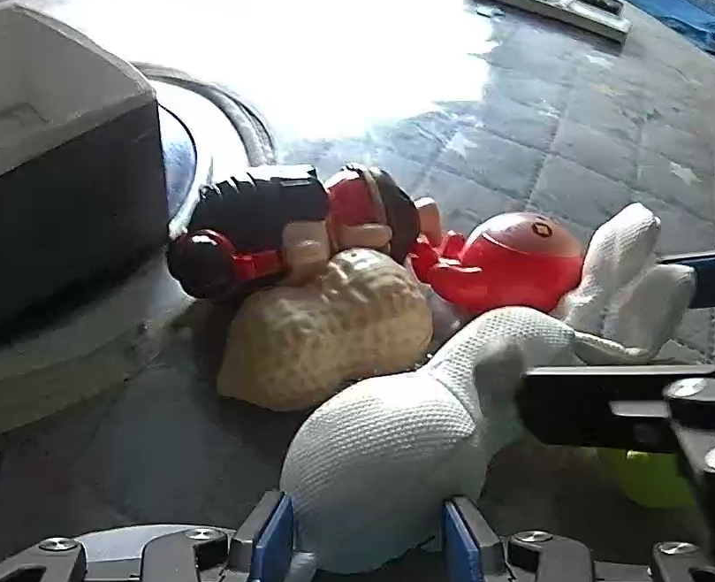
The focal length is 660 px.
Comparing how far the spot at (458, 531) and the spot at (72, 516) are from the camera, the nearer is the spot at (458, 531).
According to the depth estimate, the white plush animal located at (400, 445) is 6.3 in from the camera.
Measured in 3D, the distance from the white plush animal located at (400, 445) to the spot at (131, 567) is 3.2 in.
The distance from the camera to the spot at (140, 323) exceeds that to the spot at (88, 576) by 6.1 in.
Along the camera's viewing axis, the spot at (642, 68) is 19.2 in out.
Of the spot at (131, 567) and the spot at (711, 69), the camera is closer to the spot at (131, 567).
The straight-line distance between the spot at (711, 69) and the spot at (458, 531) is 22.5 in.
